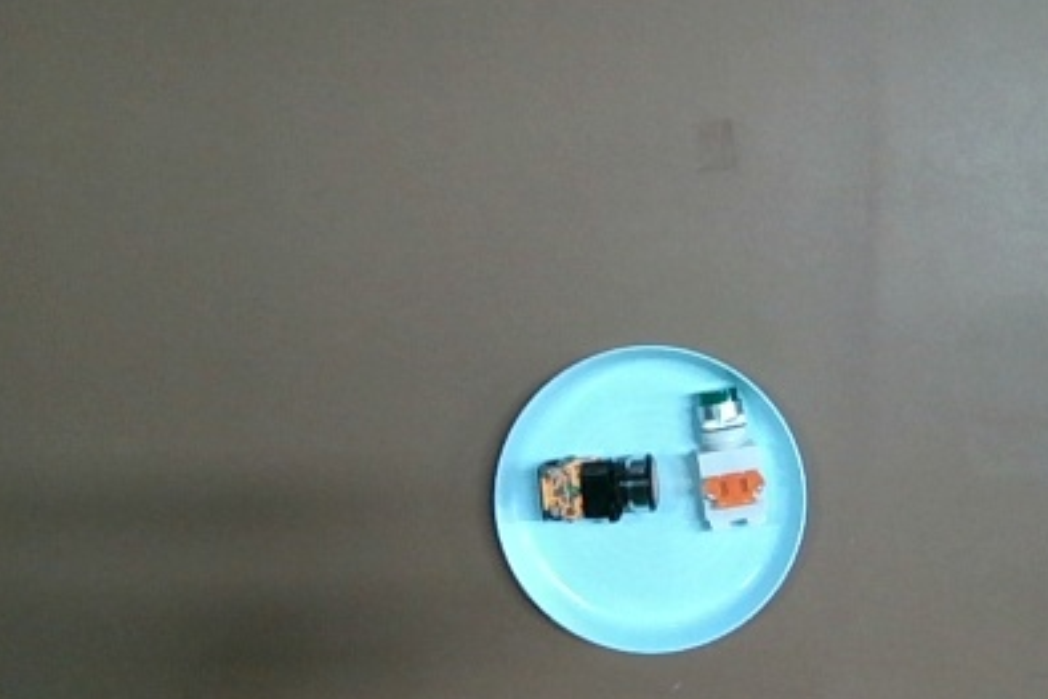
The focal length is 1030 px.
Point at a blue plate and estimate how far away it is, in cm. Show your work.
Location: (653, 583)
Edge pixels: (496, 499), (804, 499)
Apparent size = 804 - 496 = 308 px
Physical size: about 18.5 cm
Depth = focal length * physical size / apparent size = 1030 * 18.5 / 308 = 61.9 cm
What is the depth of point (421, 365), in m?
0.62
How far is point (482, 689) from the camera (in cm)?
63.8
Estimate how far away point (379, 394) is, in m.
0.63
